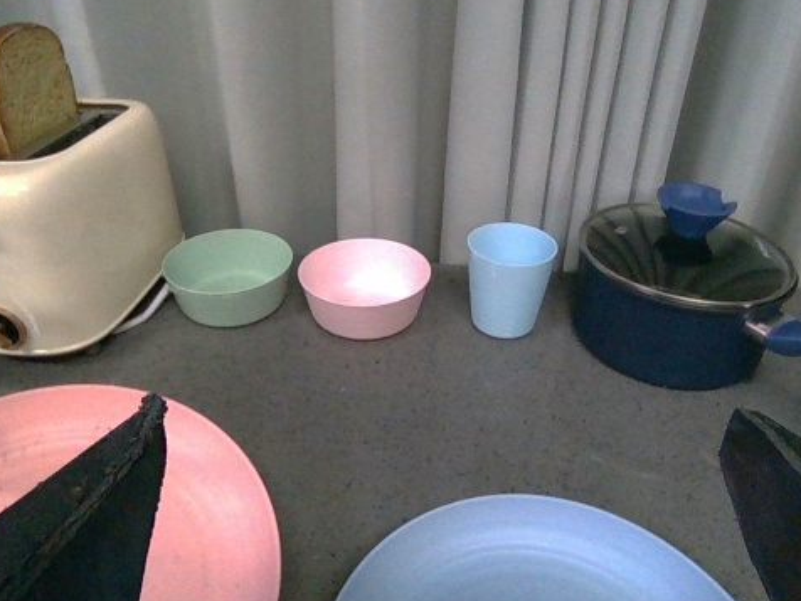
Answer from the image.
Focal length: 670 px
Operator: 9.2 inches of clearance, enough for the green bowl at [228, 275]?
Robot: Yes.
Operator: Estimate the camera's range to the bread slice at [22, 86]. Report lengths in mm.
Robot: Approximately 530 millimeters.
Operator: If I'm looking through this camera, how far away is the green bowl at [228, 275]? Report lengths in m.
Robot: Approximately 0.649 meters.
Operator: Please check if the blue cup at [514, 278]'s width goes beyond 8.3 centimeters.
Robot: No.
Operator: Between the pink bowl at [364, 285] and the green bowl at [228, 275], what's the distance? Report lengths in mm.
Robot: Approximately 134 millimeters.
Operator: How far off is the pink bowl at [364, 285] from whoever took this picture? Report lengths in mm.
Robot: Approximately 631 millimeters.
